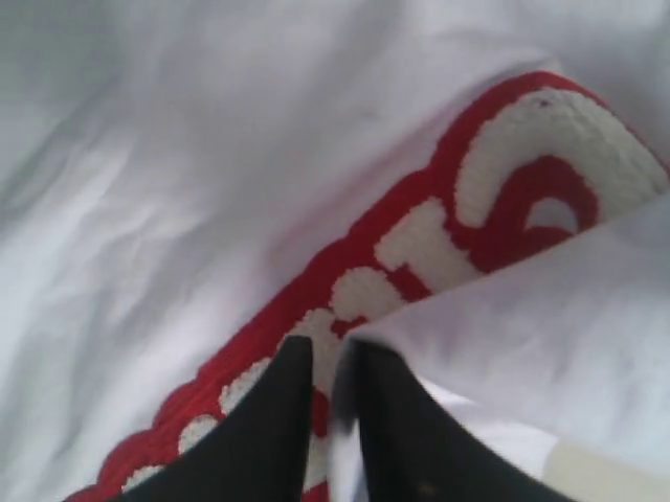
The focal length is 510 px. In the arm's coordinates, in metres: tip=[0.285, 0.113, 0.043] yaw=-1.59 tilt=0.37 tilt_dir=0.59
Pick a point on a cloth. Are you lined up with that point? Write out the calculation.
Cloth: at (119, 318)
Where the gripper would land: (360, 323)
Offset right in the picture ~ -0.086 m
Offset up in the picture ~ -0.005 m
Picture right, in the arm's axes = (cos(yaw), sin(yaw)) = (cos(-1.59), sin(-1.59)) = (-0.019, -1.000)
Picture up, in the arm's axes = (-sin(yaw), cos(yaw)) = (1.000, -0.019)
Move = offset right * picture right + offset up * picture up = -0.086 * (-0.019, -1.000) + (-0.005) * (1.000, -0.019) = (-0.003, 0.086) m
New position = tip + move = (0.285, 0.113) + (-0.003, 0.086) = (0.282, 0.199) m
Distance to move = sqrt((-0.003)**2 + 0.086**2) = 0.086 m
Lined up (within 0.02 m)? 0.086 >= 0.02, so no
